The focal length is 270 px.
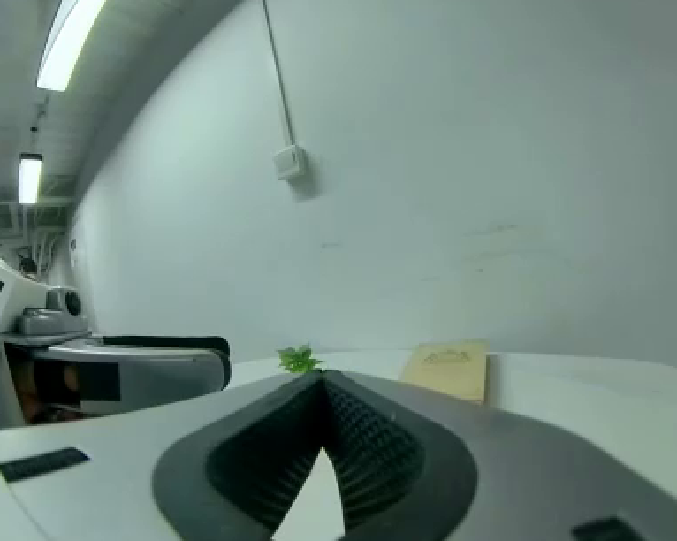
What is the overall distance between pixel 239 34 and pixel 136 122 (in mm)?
1105

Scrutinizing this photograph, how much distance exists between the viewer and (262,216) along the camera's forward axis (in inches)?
36.24

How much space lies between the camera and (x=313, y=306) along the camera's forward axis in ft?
2.852

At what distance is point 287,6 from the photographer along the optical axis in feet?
2.397

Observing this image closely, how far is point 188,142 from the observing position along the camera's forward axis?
109.4cm

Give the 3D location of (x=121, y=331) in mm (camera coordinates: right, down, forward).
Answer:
(-1939, 592, 1973)

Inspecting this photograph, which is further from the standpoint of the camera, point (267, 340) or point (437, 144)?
point (267, 340)

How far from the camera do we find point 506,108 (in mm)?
517

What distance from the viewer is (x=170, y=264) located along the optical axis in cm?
130.3

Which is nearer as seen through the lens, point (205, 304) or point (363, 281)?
point (363, 281)

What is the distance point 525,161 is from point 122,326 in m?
2.801

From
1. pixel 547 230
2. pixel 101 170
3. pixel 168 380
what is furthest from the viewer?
pixel 101 170

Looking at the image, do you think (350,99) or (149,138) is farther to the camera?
(149,138)

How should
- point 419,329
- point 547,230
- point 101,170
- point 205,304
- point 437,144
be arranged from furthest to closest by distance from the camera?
point 101,170 → point 205,304 → point 419,329 → point 437,144 → point 547,230

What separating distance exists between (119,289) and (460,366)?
2.460 meters

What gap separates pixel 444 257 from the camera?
25.72 inches

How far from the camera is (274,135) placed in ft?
2.764

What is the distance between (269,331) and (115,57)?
2192mm

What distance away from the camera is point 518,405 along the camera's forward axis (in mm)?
385

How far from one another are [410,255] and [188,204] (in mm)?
1054

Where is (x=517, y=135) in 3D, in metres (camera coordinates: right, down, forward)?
(0.425, -0.308, 0.520)

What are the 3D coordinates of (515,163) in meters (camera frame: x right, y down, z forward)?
(0.417, -0.241, 0.536)

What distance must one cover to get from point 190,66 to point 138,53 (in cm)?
83.5
